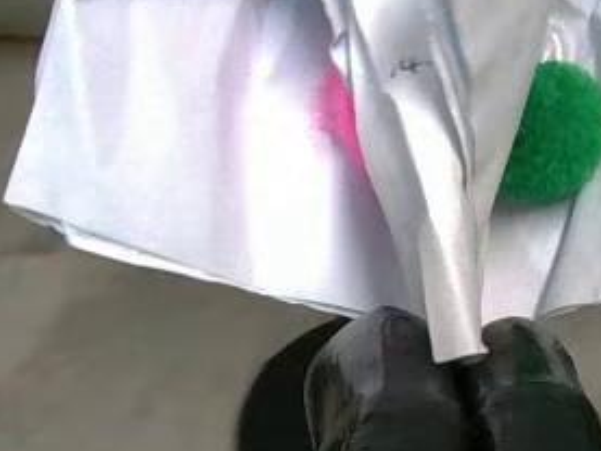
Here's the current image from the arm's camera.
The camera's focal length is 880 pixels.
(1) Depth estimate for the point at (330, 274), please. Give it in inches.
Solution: 4.5 inches
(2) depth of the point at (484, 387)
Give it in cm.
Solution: 7.8 centimeters
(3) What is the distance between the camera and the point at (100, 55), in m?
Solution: 0.121 meters
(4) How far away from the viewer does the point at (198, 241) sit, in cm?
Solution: 11.4 centimeters
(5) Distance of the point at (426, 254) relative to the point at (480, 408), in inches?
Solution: 0.9 inches
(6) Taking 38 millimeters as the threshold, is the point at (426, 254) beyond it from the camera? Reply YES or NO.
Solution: YES
